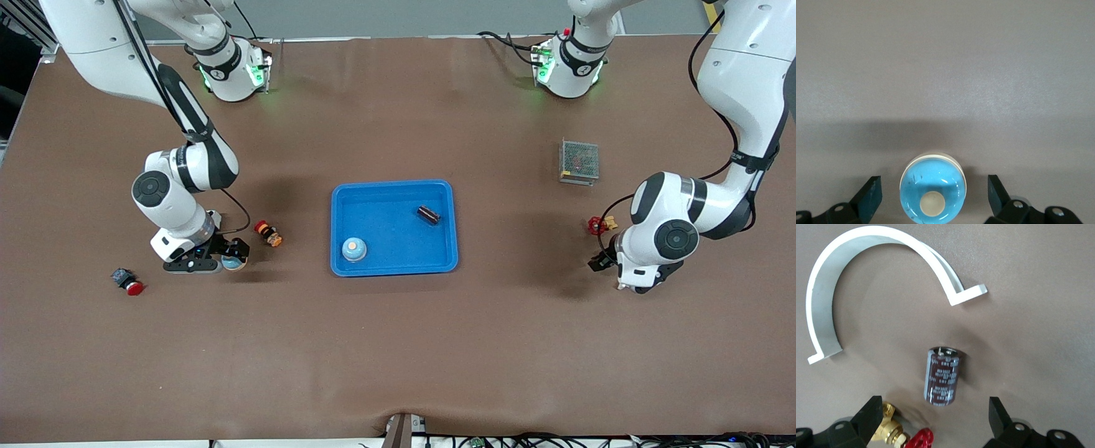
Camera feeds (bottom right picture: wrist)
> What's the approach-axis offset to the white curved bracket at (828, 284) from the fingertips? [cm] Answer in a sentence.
Along the gripper's pointing direction, the white curved bracket at (828, 284) lies ahead of the fingertips by 2.9 cm.
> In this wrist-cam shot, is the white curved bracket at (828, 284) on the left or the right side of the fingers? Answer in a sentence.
With the gripper as reference, the white curved bracket at (828, 284) sits to the left.
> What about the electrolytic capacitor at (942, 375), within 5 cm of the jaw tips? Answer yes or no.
Yes.
